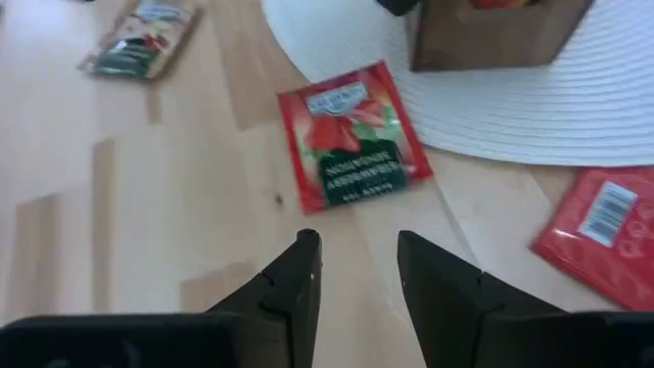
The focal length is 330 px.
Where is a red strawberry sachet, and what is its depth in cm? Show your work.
Position in the image: (353, 134)
Edges: (290, 157), (409, 119)
Span in pixels = √((409 - 290)² + (157 - 119)²) = 125 px
True span ≈ 6.6 cm
Distance from the camera = focal length · true span / span in pixels = 330 · 6.6 / 125 = 17.4 cm
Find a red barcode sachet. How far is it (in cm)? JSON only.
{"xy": [602, 234], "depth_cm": 14.0}
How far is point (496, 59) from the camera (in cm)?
18.1
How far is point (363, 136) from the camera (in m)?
0.17
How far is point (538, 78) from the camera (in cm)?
18.1
